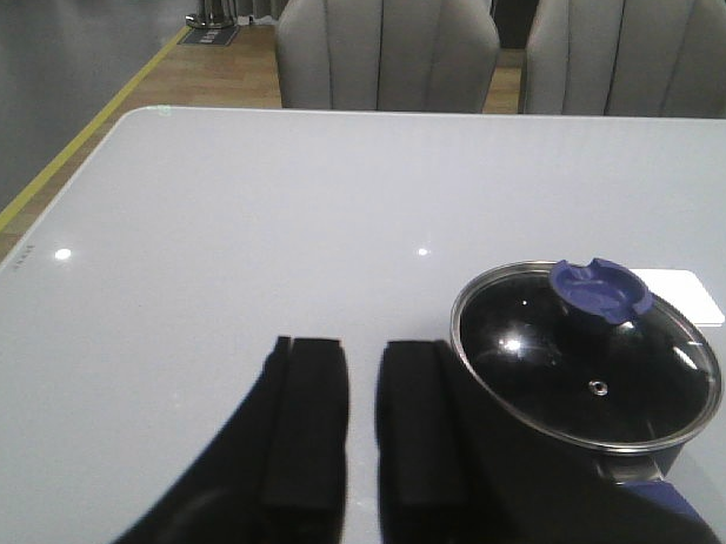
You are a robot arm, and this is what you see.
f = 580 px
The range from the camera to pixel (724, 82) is 1193 mm.
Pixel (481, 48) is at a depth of 1194 mm.
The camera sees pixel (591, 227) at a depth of 654 mm.
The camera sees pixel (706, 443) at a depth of 435 mm.
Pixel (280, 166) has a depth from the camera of 749 mm.
